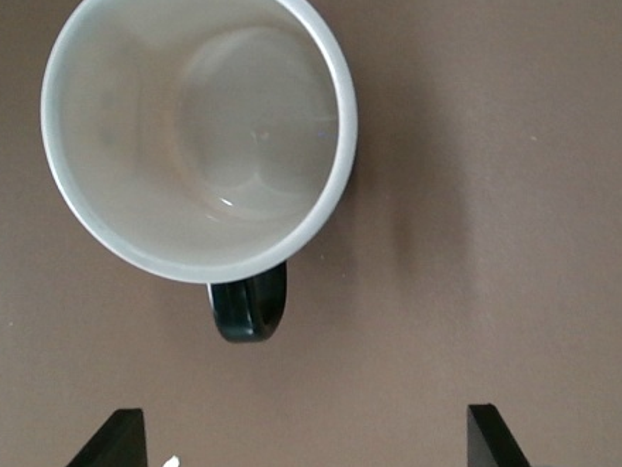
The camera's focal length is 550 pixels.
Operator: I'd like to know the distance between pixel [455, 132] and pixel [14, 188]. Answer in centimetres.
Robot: ~21 centimeters.
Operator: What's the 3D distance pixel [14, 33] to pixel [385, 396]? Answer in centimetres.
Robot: ~24 centimeters.
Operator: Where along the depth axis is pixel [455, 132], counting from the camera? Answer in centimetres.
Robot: ~23 centimeters.
